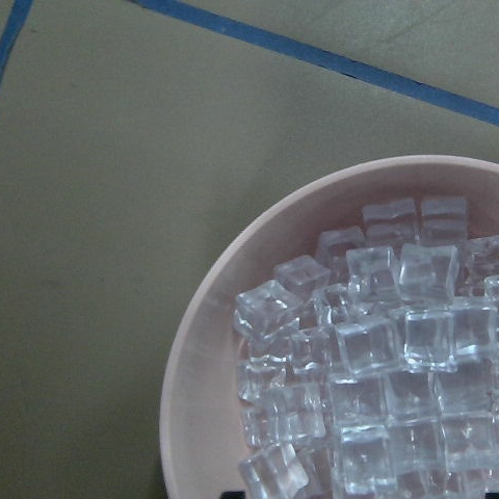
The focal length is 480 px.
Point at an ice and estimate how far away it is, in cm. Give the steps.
Location: (428, 269)
Edges: (399, 271), (457, 274)
Span in the image = sqrt((457 - 399)^2 + (274 - 271)^2) = 58 px
True span ≈ 2.7 cm
Distance = focal length * true span / span in the image = 480 * 2.7 / 58 = 22.3 cm
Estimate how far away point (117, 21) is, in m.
0.28
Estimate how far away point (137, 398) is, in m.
0.27
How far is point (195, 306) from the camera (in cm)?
17.8
